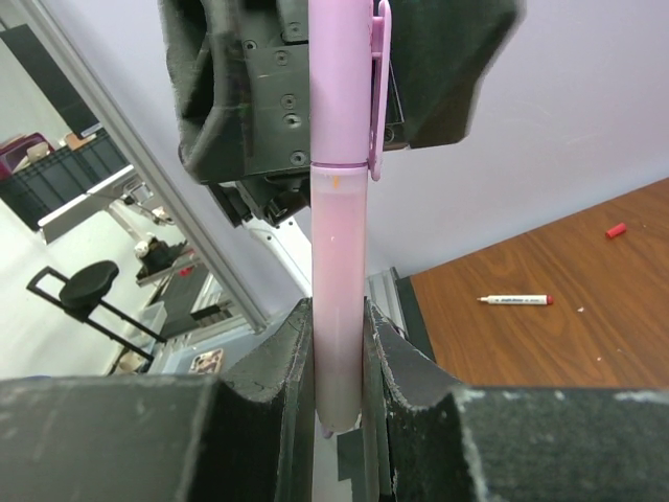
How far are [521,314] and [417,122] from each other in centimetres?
55.6

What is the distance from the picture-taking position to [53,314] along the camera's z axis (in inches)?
92.84

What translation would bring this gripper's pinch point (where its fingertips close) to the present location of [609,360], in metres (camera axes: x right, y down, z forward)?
(0.330, 0.109, 0.350)

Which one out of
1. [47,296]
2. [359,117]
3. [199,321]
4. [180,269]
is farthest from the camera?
[47,296]

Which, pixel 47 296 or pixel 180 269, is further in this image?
pixel 47 296

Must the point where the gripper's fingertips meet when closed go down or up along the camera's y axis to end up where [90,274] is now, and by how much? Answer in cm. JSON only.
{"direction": "down", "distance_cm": 6.5}

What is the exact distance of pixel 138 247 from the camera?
147.0cm

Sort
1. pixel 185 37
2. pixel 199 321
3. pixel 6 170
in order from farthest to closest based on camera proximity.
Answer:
1. pixel 6 170
2. pixel 199 321
3. pixel 185 37

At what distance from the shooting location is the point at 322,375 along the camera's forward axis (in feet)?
0.380

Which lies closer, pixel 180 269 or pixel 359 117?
pixel 359 117

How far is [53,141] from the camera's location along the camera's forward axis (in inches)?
111.06

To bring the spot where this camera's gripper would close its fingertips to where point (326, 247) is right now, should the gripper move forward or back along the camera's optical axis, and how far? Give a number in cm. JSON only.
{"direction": "back", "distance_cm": 4.7}

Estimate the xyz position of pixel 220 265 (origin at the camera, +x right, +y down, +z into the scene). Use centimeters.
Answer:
(-23.7, 1.5, 79.3)

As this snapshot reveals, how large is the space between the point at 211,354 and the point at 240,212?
0.439 meters

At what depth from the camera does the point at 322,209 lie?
0.100m

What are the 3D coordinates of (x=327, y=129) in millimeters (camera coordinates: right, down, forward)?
(-3, -29, 93)

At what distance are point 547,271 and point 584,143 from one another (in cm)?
24.7

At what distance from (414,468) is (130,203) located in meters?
1.167

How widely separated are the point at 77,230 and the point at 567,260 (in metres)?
2.928

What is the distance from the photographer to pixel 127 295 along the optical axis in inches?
114.63

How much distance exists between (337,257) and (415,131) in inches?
2.41

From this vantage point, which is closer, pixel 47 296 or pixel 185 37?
pixel 185 37

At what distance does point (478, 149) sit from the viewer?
71.6 cm

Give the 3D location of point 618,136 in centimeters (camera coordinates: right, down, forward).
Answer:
(48.1, -21.1, 70.9)

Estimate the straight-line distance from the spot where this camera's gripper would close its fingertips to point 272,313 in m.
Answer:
0.758

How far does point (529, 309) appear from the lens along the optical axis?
0.618m

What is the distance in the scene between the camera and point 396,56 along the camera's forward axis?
124 millimetres
